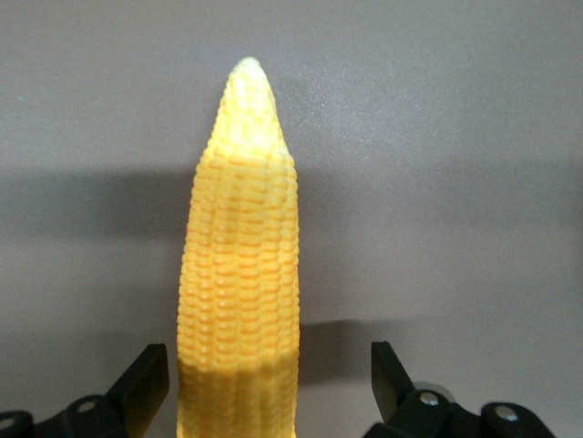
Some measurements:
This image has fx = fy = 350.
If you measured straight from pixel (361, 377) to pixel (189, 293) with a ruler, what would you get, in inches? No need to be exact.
4 inches
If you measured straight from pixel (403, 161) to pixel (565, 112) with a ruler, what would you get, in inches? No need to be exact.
3 inches
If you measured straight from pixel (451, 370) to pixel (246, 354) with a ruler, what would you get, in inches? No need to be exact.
4 inches
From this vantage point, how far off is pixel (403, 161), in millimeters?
156 millimeters
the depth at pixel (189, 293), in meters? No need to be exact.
0.13 meters
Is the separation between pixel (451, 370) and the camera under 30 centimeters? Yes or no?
yes
